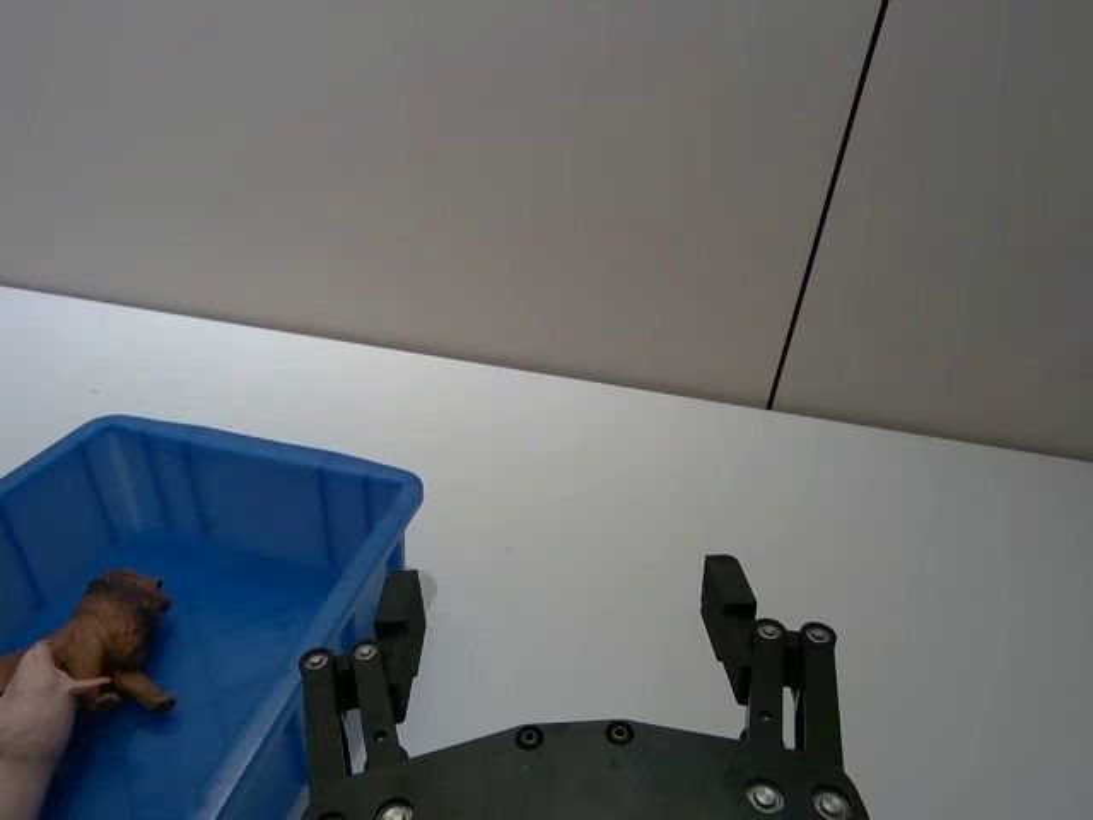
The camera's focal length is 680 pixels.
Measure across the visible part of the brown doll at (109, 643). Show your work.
True size: about 5.8 cm
Edge pixels: (106, 575), (112, 705)
Apparent size = sqrt((112 - 106)^2 + (705 - 575)^2) = 130 px
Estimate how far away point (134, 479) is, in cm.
35.6
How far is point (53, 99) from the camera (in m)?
0.541
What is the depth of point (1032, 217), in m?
0.452
